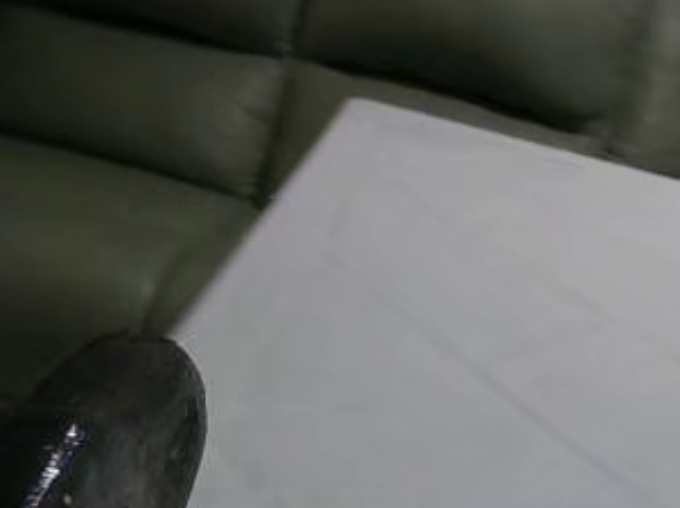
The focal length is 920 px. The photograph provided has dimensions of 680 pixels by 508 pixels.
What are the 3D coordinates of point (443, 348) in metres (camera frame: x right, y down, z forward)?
(0.040, 0.037, 0.346)

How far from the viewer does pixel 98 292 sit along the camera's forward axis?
0.989m

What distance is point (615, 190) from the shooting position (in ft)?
2.240

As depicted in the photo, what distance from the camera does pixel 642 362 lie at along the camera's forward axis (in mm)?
377

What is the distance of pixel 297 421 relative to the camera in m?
0.273

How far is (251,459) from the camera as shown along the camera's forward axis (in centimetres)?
25.0

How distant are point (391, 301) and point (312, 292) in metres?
0.034

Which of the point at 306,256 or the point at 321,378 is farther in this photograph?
the point at 306,256

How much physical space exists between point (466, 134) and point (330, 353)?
0.428m

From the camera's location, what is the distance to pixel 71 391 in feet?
0.274

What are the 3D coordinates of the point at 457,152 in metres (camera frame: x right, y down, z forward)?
(0.086, -0.073, 0.668)

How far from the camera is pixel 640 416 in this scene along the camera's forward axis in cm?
32.6

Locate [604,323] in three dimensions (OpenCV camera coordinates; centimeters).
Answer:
(12.1, 3.2, 40.9)

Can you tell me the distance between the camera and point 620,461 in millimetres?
292

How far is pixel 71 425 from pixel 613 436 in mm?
262

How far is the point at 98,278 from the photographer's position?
3.271 feet

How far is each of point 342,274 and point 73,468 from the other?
1.063 feet

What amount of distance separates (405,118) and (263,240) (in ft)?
1.065

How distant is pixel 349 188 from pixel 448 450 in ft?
0.871
